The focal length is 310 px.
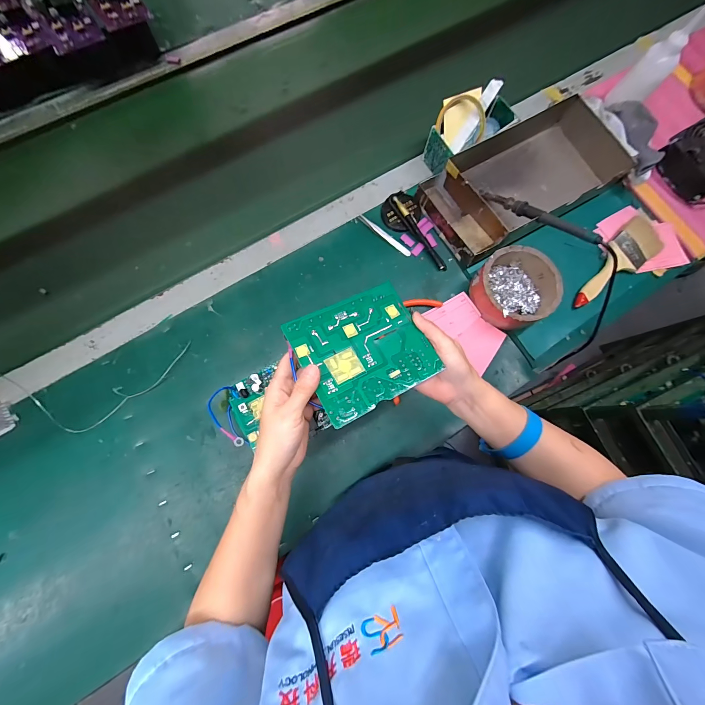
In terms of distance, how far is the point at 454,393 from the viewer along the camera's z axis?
327 millimetres

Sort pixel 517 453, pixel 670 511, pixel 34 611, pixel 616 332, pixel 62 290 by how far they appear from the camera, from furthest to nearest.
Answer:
pixel 616 332 → pixel 62 290 → pixel 34 611 → pixel 517 453 → pixel 670 511

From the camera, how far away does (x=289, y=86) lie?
59.9 cm

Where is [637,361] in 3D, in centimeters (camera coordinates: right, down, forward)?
(95.2, 3.1, 103.1)

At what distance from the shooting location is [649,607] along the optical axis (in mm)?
156

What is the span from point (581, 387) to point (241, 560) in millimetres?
1022

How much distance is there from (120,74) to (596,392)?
123.9 cm

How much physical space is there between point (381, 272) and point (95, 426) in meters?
0.499

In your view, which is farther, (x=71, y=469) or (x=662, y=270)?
(x=662, y=270)

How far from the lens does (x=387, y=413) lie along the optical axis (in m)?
0.475

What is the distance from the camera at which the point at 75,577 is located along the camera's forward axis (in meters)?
0.412

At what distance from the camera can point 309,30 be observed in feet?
2.038

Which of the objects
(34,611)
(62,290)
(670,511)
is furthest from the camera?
(62,290)

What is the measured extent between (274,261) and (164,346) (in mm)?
220

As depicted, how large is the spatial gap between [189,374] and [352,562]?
380mm

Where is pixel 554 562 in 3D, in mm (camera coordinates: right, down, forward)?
(119, 124, 183)

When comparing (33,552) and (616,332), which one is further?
(616,332)

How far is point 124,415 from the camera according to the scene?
0.459m

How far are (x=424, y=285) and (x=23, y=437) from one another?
2.119ft

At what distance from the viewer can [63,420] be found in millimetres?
453

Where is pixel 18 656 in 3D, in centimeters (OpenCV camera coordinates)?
(-41.8, 38.0, 38.6)

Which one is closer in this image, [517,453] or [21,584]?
[517,453]

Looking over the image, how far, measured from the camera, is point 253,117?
1.882 feet
